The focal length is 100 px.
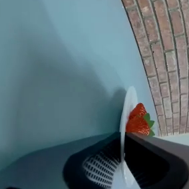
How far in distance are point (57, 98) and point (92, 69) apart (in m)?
0.062

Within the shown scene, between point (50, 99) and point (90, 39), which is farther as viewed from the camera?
point (90, 39)

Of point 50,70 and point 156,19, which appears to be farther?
point 156,19

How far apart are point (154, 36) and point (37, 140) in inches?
19.68

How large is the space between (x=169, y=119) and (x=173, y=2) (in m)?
0.764

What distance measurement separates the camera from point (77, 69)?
0.108 metres

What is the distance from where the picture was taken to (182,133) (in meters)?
0.686

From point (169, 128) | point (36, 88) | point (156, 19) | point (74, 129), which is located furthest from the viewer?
point (169, 128)

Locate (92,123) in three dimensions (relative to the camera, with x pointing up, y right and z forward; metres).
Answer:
(-0.033, -0.003, 0.115)

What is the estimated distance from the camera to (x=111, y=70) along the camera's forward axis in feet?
0.551

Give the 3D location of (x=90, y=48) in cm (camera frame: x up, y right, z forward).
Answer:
(6.2, -0.7, 13.0)

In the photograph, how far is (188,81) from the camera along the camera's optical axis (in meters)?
0.394

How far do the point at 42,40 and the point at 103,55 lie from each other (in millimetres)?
98

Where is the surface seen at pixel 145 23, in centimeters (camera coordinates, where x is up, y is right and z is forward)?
(30.9, 20.2, 32.8)

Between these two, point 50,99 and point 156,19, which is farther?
point 156,19

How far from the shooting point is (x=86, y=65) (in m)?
0.121

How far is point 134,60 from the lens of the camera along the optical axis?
0.317 m

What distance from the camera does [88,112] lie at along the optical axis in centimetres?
11.3

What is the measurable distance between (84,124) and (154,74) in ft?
1.643

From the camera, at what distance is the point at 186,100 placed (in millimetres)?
466

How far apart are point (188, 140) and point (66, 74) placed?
3.587 ft

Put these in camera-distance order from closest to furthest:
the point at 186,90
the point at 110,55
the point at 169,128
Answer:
the point at 110,55, the point at 186,90, the point at 169,128

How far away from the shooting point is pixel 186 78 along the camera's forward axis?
0.389 metres
